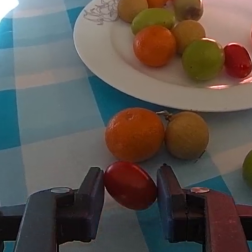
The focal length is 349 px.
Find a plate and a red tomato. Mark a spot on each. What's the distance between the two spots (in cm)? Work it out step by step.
Plate: at (96, 50), depth ≈ 26.8 cm
Red tomato: at (131, 185), depth ≈ 13.7 cm
Gap across the image ≈ 7.6 cm
Depth gap = 26.8 - 13.7 = 13.1 cm
Straight-line distance = √(gap across the image² + depth gap²) = √(7.6² + 13.1²) = 15.1 cm
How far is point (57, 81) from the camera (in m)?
0.260
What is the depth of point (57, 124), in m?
0.227
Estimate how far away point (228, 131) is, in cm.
22.1
